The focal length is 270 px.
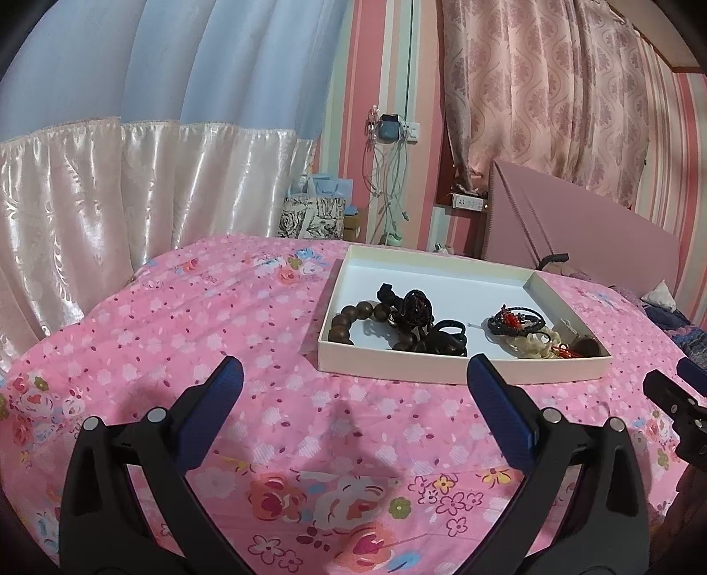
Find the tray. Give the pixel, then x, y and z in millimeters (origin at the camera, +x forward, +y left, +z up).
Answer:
[442,369], at (205, -74, -71)

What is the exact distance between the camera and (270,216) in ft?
2.119

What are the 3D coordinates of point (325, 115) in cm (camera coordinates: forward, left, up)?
(102.3, 11.2, 72.6)

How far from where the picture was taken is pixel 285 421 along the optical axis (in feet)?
0.561

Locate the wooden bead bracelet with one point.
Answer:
[351,317]

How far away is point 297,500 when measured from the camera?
0.385 ft

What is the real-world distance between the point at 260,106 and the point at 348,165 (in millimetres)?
636

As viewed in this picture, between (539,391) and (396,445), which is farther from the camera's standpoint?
(539,391)

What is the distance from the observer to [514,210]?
0.997 m

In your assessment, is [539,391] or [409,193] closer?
[539,391]

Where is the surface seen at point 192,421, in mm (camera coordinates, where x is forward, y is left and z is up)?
(64, 48, -42)

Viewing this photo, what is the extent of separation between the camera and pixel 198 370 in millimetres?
193

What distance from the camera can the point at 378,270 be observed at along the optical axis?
414mm

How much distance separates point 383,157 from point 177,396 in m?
1.143

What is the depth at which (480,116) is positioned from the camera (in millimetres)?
918

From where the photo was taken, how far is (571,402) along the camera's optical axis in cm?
18.1

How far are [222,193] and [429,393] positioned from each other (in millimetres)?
561

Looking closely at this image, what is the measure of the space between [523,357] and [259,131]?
0.674 metres

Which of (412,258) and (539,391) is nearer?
(539,391)
